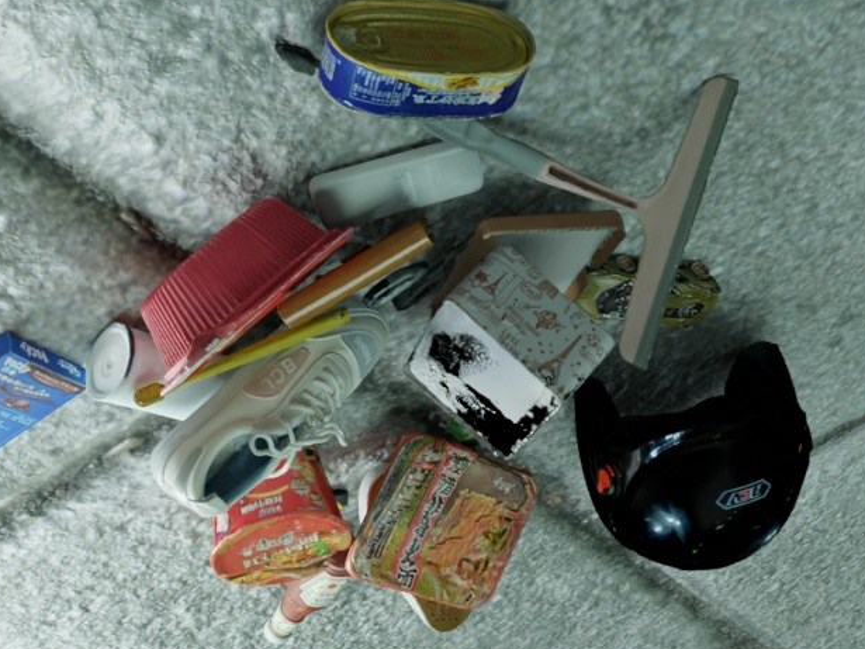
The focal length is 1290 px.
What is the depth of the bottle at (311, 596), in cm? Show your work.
Edges: (263, 631), (346, 560)
Real size ≈ 12.8 cm
Size in pixels = √((346 - 263)² + (631 - 560)²) = 109 px
Depth = focal length × real size / size in pixels = 1290 × 12.8 / 109 = 151.5 cm
